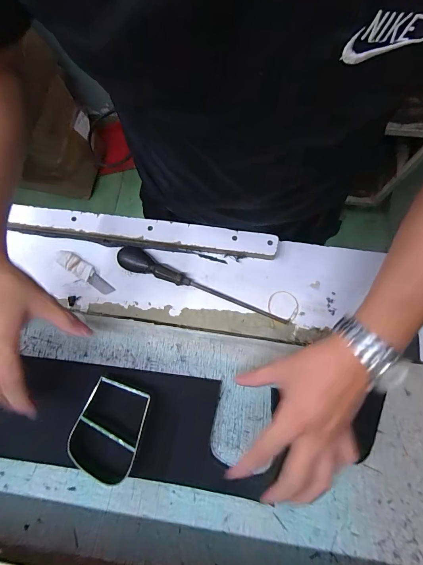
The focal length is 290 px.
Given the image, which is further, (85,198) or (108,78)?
(85,198)

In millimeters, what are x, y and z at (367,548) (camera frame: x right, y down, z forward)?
(181, 309, 341)

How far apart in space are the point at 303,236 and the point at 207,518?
0.42 m

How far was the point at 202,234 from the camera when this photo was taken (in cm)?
45.8

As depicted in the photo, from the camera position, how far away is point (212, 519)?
353 mm

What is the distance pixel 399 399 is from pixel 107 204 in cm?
162.9

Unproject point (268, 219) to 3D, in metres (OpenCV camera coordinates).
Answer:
(0.078, -0.086, 0.400)

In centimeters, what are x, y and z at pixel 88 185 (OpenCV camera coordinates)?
(-67.3, -53.0, 160.1)

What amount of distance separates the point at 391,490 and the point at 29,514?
0.44m

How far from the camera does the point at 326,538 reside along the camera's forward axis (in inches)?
13.61

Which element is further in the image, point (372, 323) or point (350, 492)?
point (350, 492)

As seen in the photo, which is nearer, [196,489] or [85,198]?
[196,489]

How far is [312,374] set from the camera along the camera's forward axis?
0.28 m

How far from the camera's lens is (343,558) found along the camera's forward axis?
0.34 m

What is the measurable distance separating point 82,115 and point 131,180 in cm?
38.1

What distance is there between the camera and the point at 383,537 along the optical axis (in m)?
0.34

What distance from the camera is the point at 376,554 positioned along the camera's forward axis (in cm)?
33.9

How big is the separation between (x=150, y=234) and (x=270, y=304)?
21.9cm

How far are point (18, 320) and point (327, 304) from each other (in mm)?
405

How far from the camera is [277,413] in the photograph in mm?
283

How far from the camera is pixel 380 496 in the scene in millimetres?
353

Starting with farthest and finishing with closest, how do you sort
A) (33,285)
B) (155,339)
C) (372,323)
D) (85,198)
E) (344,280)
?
(85,198), (344,280), (155,339), (33,285), (372,323)

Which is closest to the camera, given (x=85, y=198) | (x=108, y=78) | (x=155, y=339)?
(x=108, y=78)
